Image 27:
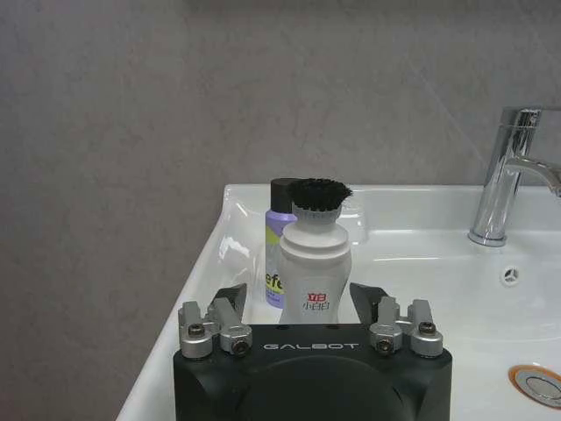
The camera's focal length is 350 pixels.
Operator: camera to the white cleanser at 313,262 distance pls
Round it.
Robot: 0.18 metres
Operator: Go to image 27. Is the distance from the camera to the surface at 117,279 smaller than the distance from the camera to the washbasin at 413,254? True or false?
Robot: false
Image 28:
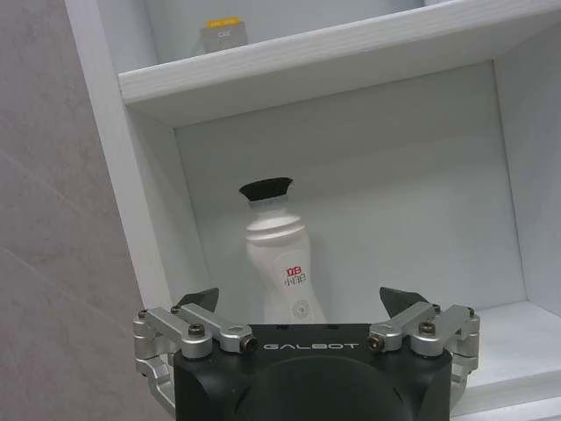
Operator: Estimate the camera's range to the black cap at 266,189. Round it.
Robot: 0.22 metres
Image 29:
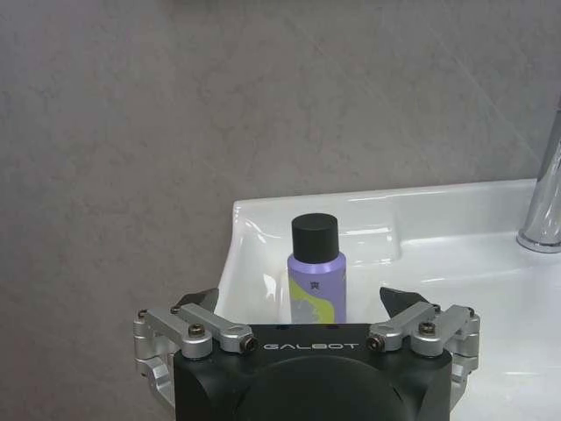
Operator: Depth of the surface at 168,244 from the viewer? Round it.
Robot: 0.50 metres
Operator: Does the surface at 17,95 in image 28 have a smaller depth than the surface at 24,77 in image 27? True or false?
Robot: true
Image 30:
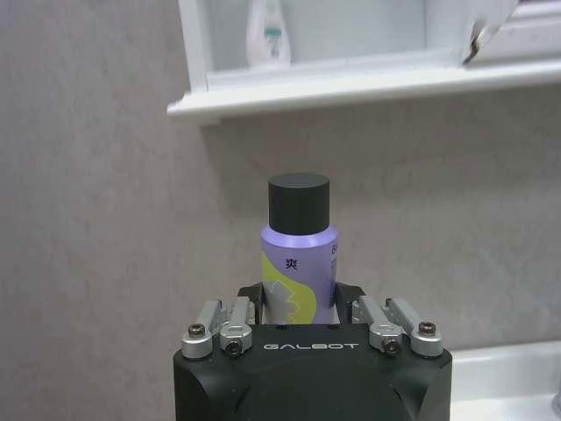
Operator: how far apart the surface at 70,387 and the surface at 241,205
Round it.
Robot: 0.39 metres
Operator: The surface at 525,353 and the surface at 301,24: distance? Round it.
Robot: 0.55 metres
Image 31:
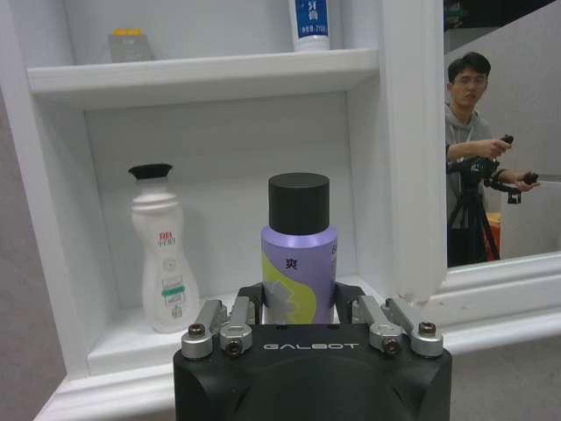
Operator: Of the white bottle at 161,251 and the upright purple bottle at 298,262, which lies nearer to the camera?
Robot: the upright purple bottle
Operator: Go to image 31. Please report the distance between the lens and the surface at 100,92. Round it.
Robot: 0.27 metres
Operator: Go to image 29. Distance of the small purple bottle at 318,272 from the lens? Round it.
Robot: 0.24 metres
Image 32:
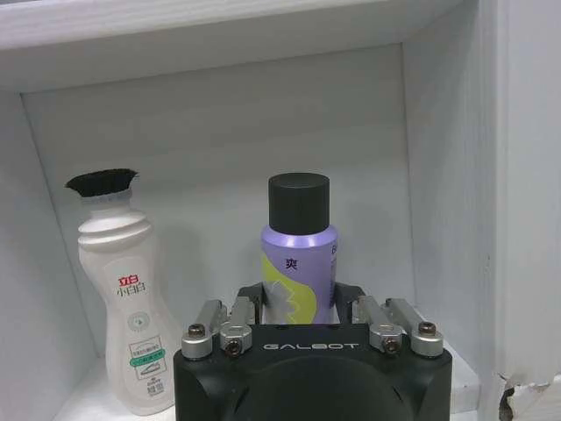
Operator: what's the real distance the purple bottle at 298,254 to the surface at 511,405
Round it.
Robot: 0.13 metres
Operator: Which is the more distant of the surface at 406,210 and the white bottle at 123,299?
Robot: the surface at 406,210
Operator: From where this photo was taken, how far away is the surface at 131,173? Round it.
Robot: 0.19 metres
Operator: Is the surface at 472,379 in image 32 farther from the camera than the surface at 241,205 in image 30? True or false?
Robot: false
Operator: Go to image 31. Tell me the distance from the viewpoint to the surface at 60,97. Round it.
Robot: 0.27 metres
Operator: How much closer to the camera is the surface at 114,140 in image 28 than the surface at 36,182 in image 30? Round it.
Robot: 0.27 metres
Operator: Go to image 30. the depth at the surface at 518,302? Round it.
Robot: 0.50 metres
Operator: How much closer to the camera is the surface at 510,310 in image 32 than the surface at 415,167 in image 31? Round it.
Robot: 0.11 metres
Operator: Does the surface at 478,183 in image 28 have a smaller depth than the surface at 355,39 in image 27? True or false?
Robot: true
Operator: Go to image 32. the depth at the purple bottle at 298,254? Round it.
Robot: 0.19 metres
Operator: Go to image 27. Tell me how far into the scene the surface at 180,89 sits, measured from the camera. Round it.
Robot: 0.50 metres
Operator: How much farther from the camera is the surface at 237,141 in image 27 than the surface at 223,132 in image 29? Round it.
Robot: 0.08 metres
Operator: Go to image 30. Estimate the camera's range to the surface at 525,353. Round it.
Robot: 0.50 metres
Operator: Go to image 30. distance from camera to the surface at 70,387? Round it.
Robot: 0.53 metres
